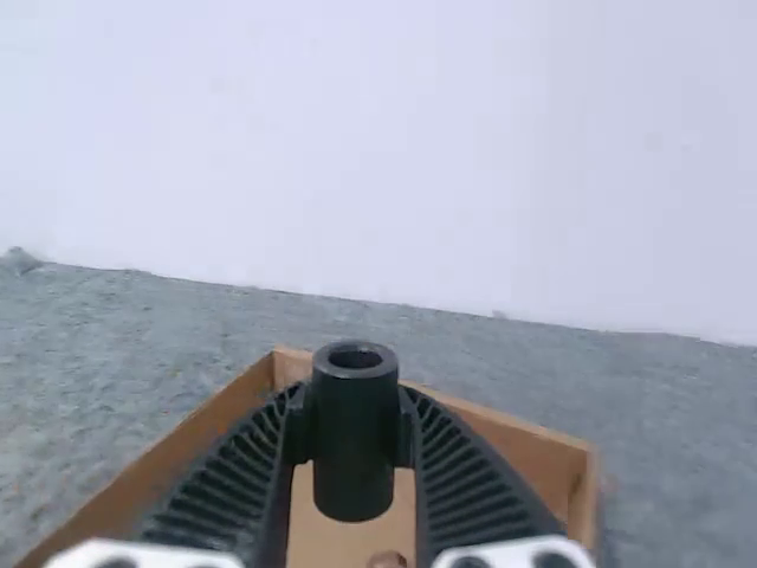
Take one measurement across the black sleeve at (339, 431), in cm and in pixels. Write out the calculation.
Actual span ≈ 2.1 cm
Endpoints: (303, 431), (399, 431)
Apparent span = 399 - 303 = 96 px
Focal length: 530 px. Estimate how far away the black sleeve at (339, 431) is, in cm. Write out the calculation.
Distance from the camera = focal length · actual span / apparent span = 530 · 2.1 / 96 = 11.6 cm
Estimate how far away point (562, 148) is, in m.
0.359
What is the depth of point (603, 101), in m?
0.340
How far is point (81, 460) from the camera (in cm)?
29.1
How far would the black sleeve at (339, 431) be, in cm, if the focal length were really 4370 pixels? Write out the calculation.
Distance from the camera = focal length · actual span / apparent span = 4370 · 2.1 / 96 = 95.6 cm
